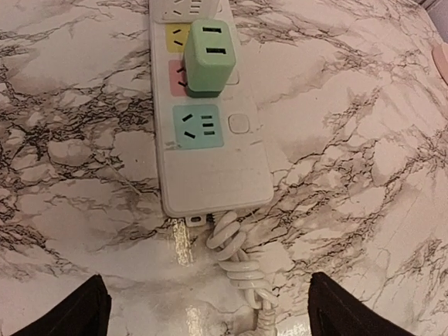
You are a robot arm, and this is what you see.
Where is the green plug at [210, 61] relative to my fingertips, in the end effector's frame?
0.002 m to the right / 0.076 m up / 0.099 m forward
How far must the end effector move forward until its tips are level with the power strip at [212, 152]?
0.105 m
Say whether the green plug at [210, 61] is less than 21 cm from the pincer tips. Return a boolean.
true
